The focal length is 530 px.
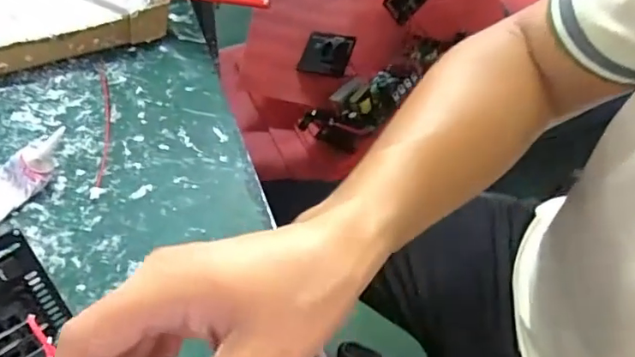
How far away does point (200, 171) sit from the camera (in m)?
0.41

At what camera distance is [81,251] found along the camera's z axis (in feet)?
1.20

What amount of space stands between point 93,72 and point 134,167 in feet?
0.36

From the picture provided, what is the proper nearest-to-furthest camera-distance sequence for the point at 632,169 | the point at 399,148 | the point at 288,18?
1. the point at 399,148
2. the point at 632,169
3. the point at 288,18

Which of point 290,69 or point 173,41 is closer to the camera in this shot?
point 173,41

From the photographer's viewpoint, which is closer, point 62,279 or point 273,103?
point 62,279

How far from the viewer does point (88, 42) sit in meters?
0.44

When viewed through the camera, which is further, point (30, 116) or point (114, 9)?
point (114, 9)

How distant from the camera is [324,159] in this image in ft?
3.32

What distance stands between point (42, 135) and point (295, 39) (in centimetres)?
66.7

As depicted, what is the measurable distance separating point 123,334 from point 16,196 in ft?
0.84

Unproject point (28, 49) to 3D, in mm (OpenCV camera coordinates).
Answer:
(-247, -110, 422)

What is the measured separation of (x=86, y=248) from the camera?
0.37 m

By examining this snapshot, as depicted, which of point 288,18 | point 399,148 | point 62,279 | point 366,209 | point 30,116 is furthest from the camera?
point 288,18

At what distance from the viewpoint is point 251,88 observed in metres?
0.99

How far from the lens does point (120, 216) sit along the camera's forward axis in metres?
0.38

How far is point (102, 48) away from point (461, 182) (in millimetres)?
329

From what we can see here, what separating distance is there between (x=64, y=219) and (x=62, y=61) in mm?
158

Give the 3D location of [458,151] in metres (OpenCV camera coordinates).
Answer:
(0.082, -0.016, 0.322)

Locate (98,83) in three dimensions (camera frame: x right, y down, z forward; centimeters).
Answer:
(-19.2, -8.3, 43.9)

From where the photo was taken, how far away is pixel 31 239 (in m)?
0.37

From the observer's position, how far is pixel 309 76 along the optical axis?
1.03 metres

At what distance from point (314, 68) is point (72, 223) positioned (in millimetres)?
724
